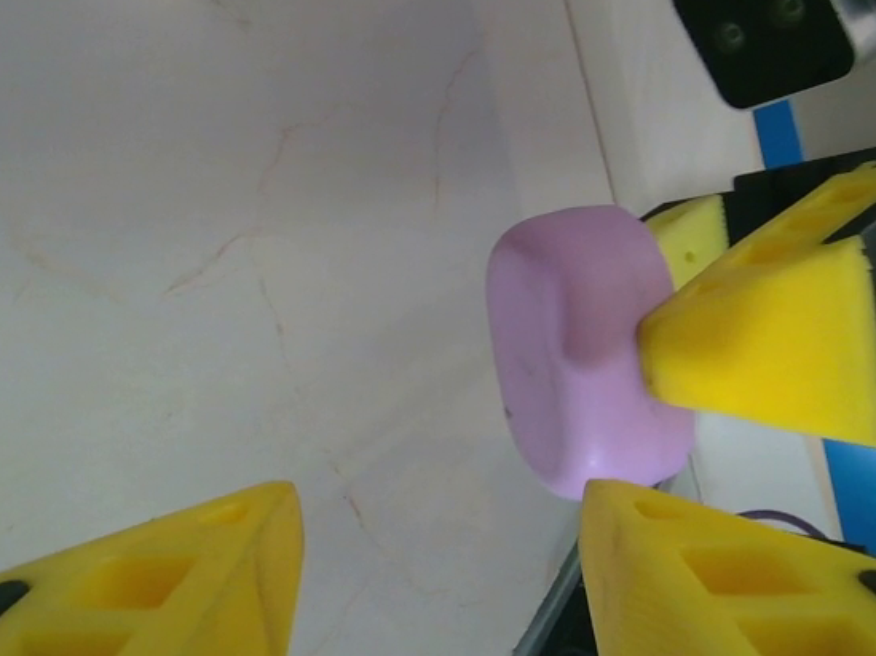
Would the centre of the photo get closer to the purple case at (583, 351) if the purple case at (583, 351) were nudged slightly rightward?
(A) no
(B) yes
(A) no
Imagine wiping the image blank with a sideways stroke beginning at the left border. Does the purple case at (583, 351) vanish ahead of the centre point?
(A) yes
(B) no
(B) no
